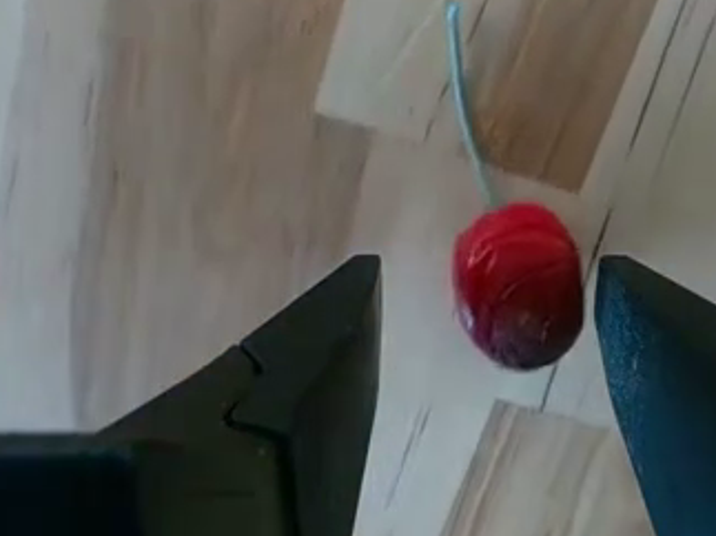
### The distance from the gripper fingertips to the stem at pixel (459,74) is what in cm?
roughly 3.4 centimeters

